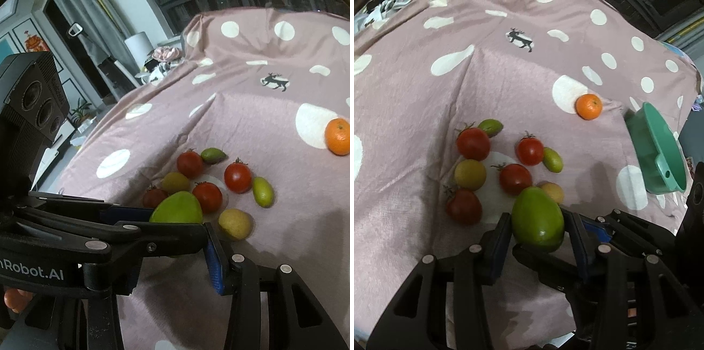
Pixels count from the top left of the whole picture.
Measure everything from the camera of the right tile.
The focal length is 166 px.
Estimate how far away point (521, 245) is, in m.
0.10
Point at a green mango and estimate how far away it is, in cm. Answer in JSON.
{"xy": [536, 215], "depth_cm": 10.4}
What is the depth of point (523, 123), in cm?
19.3
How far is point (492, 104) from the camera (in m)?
0.17
